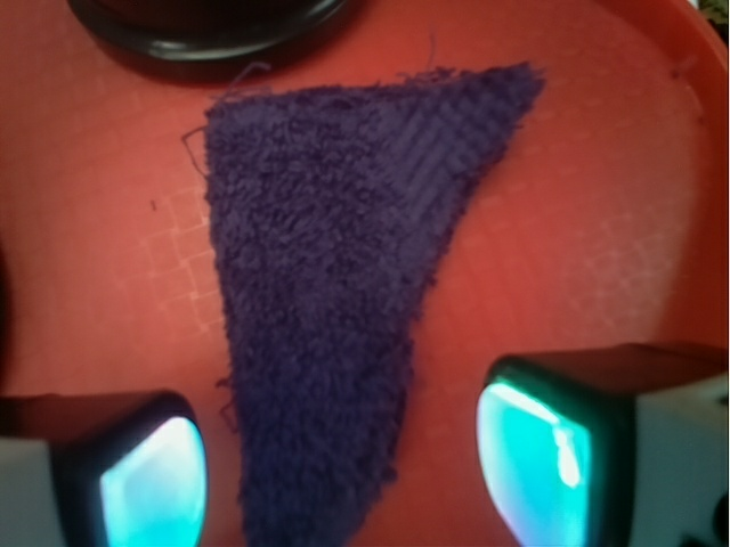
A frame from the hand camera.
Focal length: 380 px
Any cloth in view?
yes
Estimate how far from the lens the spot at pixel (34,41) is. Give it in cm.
approx. 9.4 cm
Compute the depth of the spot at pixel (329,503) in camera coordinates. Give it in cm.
approx. 8.1 cm
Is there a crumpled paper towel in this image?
no
